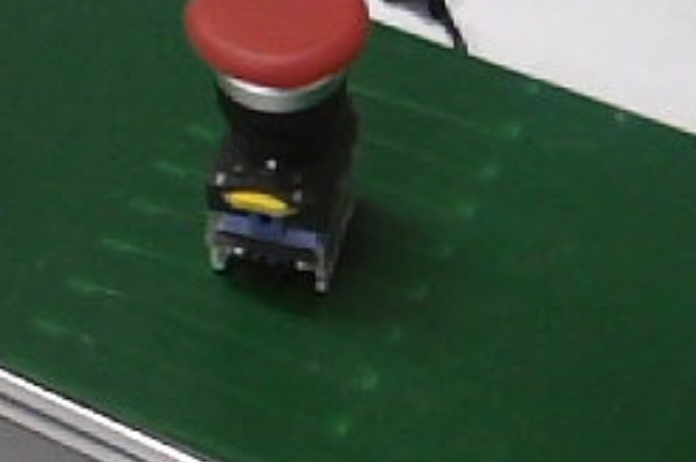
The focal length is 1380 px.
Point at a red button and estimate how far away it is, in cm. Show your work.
Location: (277, 18)
Opposite edges: (187, 21), (367, 21)
Size in pixels = 367 - 187 = 180 px
True size ~ 3.5 cm
Distance from the camera = focal length * true size / size in pixels = 1380 * 3.5 / 180 = 26.8 cm
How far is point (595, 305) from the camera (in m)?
0.332
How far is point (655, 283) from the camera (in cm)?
33.6
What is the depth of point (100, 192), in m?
0.348
